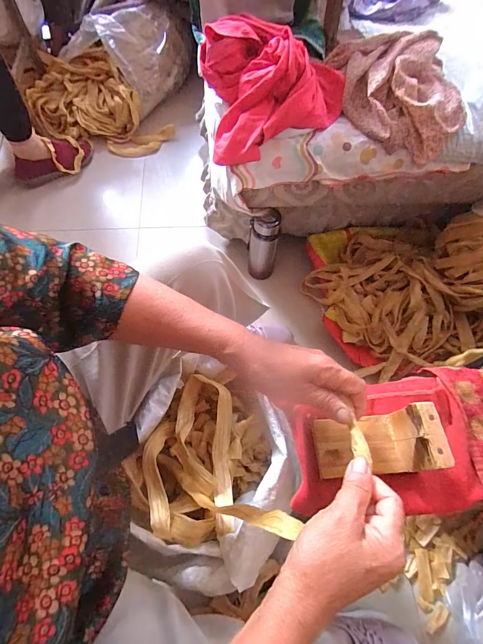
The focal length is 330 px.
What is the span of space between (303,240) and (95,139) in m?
0.831

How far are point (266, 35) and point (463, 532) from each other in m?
1.033

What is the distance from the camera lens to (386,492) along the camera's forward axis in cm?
27.6

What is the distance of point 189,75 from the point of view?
122.4cm

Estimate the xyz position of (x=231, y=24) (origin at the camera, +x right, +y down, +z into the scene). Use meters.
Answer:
(-0.017, -0.509, 0.571)

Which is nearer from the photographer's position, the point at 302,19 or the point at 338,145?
the point at 338,145

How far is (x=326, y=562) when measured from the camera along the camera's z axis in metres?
0.232

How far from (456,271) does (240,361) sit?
701 millimetres

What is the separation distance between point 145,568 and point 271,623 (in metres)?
0.267

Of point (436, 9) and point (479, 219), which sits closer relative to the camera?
point (479, 219)

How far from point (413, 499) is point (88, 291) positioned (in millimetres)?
388

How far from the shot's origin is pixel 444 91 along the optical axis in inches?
24.16

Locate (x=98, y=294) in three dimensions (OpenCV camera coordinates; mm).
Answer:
(-130, -25, 304)

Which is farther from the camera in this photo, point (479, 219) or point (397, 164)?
point (479, 219)

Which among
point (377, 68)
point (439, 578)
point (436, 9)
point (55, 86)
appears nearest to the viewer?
point (377, 68)

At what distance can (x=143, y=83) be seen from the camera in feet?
3.960

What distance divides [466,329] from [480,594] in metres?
0.538

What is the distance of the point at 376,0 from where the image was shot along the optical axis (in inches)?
33.10

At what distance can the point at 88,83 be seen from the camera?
1189 millimetres

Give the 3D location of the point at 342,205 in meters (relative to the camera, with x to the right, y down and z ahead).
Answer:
(0.263, -0.304, 0.871)

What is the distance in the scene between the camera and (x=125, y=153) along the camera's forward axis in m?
1.182

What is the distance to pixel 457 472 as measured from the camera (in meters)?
0.359

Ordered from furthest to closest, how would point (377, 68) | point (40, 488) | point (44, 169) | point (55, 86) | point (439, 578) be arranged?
1. point (55, 86)
2. point (44, 169)
3. point (439, 578)
4. point (377, 68)
5. point (40, 488)
